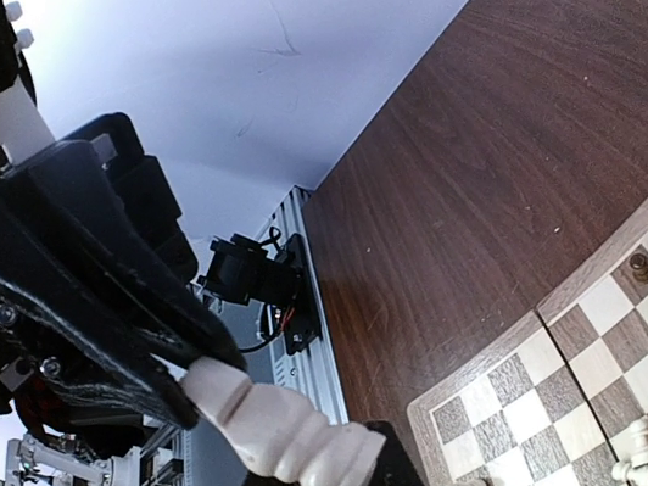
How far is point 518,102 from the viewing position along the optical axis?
37.7 centimetres

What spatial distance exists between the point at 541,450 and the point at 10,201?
0.304 metres

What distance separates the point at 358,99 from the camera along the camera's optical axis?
63.5cm

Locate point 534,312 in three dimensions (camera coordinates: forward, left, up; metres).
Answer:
(0.272, -0.152, -0.052)

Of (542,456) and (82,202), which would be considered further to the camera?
(542,456)

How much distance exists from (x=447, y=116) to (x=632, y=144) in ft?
0.791

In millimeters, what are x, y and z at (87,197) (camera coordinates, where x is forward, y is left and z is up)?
(86, 56, 10)

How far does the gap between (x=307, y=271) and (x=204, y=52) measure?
0.361 metres

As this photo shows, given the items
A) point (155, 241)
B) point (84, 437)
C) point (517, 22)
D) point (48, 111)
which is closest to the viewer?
point (155, 241)

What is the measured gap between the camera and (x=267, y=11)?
0.522 m

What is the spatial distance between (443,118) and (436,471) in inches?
15.13

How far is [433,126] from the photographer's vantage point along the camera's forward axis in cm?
48.5

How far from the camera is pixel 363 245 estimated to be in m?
0.522

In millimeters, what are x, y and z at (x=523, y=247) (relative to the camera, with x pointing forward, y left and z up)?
(326, -170, -6)

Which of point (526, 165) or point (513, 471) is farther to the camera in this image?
point (526, 165)

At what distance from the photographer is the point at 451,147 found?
0.445m

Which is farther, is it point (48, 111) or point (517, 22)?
point (48, 111)

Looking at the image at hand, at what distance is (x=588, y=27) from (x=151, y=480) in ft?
3.706

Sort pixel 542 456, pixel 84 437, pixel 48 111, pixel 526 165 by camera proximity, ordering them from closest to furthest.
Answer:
pixel 542 456
pixel 526 165
pixel 48 111
pixel 84 437

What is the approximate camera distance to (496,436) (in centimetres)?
25.9

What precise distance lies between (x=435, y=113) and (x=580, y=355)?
1.151 feet

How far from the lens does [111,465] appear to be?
0.874 meters

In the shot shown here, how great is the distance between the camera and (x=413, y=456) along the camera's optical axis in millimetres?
335
